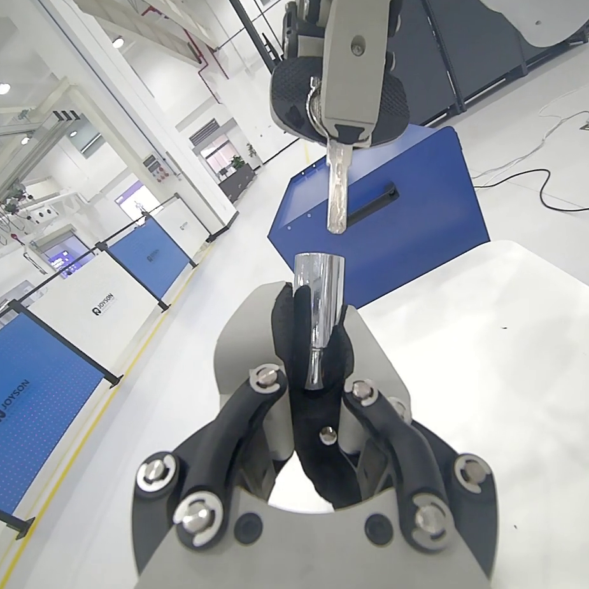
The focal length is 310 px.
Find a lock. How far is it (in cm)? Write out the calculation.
Location: (316, 304)
Opposite edges: (315, 389), (320, 252)
Span in pixels = √((320 − 315)² + (389 − 252)²) = 137 px
Real span ≈ 4.9 cm
Distance = focal length × real span ÷ span in pixels = 310 × 4.9 ÷ 137 = 11.1 cm
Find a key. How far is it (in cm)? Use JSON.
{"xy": [337, 189], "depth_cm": 12.7}
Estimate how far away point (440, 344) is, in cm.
46.4
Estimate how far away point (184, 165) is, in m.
5.34
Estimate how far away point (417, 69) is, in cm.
325.9
